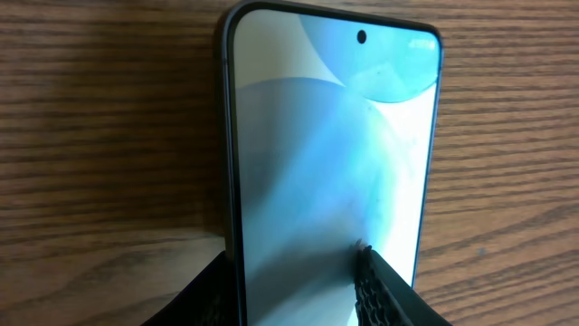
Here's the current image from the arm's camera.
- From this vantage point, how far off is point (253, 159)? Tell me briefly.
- About 7.5 centimetres.
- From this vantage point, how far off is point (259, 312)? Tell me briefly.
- About 8.3 centimetres.
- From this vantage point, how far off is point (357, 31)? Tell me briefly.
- About 7.7 centimetres.
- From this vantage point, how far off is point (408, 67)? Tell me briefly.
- About 8.4 centimetres.
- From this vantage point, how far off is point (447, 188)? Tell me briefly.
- About 11.9 centimetres.
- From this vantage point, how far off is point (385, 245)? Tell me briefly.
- About 9.3 centimetres.
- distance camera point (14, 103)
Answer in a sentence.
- It's 8.6 centimetres away.
